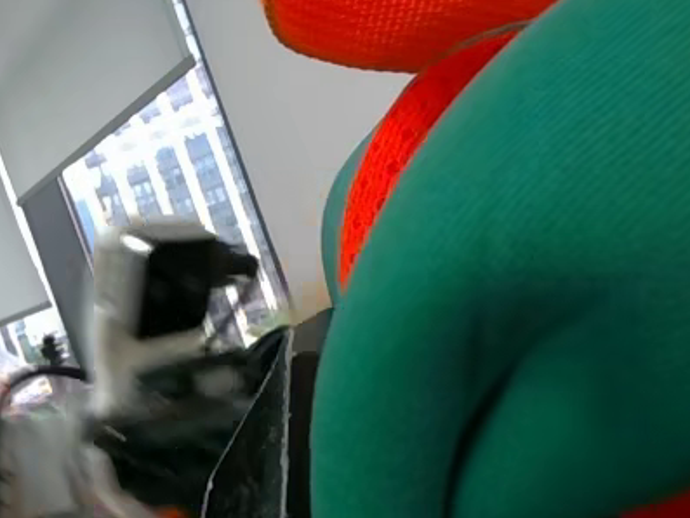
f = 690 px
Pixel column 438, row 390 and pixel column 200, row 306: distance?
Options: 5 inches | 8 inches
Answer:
8 inches
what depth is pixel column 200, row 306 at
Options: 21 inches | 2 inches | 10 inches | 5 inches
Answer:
10 inches
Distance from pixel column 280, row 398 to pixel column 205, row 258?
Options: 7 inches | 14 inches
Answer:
7 inches
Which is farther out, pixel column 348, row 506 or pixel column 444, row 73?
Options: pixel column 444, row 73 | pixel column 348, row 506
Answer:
pixel column 444, row 73
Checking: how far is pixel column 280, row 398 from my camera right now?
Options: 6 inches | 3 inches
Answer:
3 inches
